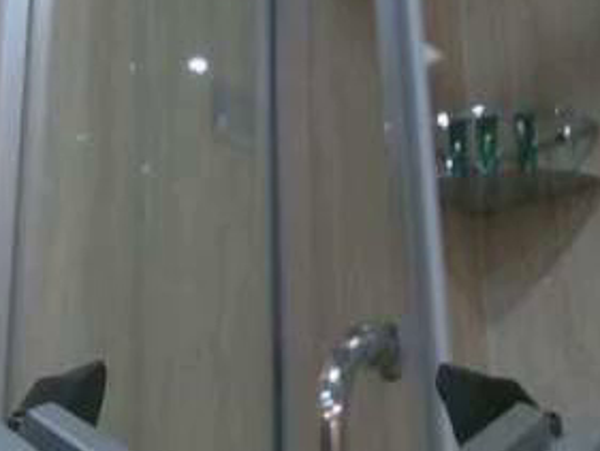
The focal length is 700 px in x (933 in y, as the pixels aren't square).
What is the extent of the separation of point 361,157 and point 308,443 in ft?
0.332

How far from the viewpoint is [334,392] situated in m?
0.310

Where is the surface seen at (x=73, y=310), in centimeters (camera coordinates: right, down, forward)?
(-20.9, 5.8, 62.9)

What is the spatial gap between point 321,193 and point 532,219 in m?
0.777

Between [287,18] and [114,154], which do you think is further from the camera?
[114,154]

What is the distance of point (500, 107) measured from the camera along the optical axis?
1.099m

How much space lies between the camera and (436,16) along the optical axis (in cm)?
116.0

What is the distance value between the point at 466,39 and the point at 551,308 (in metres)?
0.366

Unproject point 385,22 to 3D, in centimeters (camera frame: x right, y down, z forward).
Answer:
(4.1, -7.5, 34.0)

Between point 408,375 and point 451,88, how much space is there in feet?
2.869

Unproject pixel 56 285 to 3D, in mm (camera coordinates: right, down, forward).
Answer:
(-223, 40, 622)

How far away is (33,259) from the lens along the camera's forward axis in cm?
59.5

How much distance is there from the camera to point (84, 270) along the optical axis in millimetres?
646

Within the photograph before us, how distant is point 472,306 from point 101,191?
24.02 inches

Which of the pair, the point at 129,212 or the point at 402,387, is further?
the point at 129,212

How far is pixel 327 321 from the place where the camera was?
0.326m

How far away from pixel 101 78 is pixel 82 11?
2.10 inches

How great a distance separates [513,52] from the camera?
1.107 metres

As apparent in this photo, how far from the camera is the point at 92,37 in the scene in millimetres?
683

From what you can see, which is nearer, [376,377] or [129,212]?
[376,377]

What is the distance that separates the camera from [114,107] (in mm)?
693
